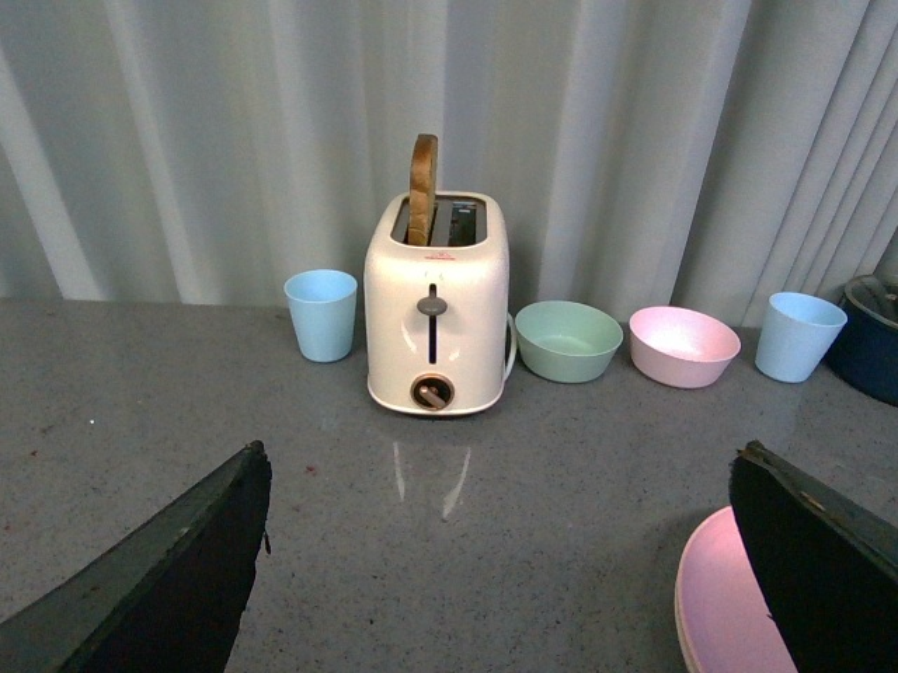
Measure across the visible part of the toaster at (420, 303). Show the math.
Real size ≈ 12.5 cm
Edge pixels: (364, 306), (507, 300)
Size in the image = √((507 - 364)² + (306 - 300)²) = 143 px
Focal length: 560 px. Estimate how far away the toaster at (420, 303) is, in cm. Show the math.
Depth = focal length × real size / size in the image = 560 × 12.5 / 143 = 49.0 cm
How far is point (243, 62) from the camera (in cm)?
58.7
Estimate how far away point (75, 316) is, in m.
0.707
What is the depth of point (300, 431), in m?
0.529
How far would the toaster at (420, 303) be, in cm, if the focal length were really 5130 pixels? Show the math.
Depth = focal length × real size / size in the image = 5130 × 12.5 / 143 = 448.4 cm
